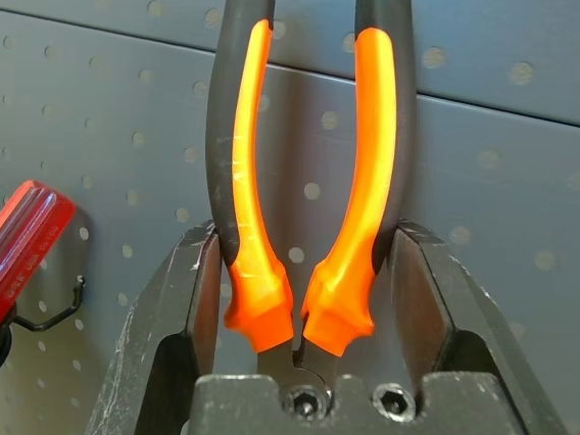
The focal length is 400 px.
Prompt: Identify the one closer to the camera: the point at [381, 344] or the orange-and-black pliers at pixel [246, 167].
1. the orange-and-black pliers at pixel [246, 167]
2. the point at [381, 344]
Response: 1

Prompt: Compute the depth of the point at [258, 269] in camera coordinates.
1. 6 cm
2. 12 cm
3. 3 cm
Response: 2

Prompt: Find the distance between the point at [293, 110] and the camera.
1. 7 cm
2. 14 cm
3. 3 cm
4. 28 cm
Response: 2

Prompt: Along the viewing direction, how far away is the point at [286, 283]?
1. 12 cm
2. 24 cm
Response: 1

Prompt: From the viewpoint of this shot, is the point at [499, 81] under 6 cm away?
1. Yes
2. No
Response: 2

